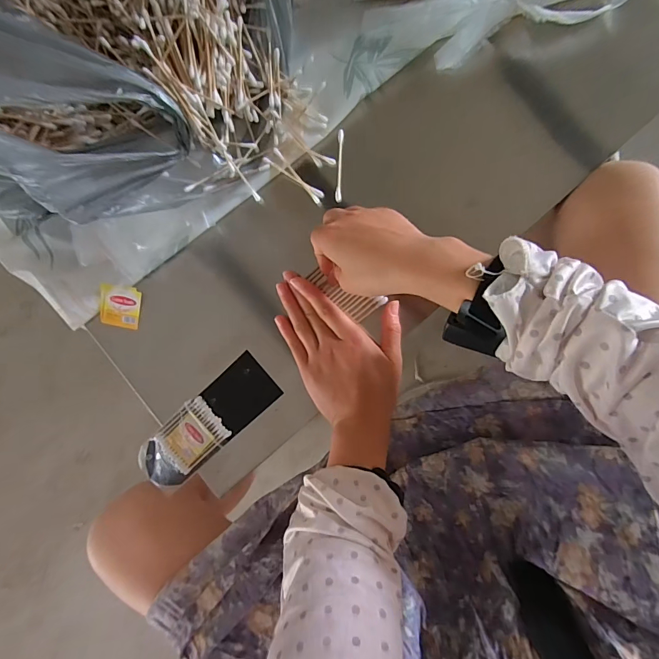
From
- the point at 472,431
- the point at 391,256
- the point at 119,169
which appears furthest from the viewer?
the point at 472,431

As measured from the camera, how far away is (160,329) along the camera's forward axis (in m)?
0.44

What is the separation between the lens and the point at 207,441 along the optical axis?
41.8 cm

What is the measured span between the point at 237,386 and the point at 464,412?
23.6 centimetres

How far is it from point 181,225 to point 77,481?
1.05m

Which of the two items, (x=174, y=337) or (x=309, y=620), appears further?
(x=174, y=337)

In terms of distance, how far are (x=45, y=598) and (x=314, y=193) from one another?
138.3 centimetres

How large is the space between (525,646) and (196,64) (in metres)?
0.56

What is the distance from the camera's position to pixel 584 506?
1.033ft

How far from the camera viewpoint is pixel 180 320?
0.44m

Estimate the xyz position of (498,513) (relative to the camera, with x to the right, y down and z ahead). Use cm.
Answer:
(16.8, 18.3, 38.7)

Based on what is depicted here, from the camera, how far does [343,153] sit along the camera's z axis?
40.4 centimetres

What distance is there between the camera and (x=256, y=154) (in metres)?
0.40

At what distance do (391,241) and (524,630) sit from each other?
1.057ft

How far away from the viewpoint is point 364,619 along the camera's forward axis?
0.23 meters

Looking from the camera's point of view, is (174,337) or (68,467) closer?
(174,337)

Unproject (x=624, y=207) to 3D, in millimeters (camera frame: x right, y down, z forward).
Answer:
(245, -101, 323)

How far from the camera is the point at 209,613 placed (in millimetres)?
362

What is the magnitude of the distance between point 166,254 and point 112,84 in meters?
0.16

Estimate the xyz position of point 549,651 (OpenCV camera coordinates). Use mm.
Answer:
(164, 240, 289)

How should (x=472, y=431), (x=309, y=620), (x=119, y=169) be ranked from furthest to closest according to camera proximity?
(x=472, y=431), (x=119, y=169), (x=309, y=620)

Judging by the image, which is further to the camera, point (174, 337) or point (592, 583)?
point (174, 337)

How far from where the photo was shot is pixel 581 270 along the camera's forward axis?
23.6 centimetres
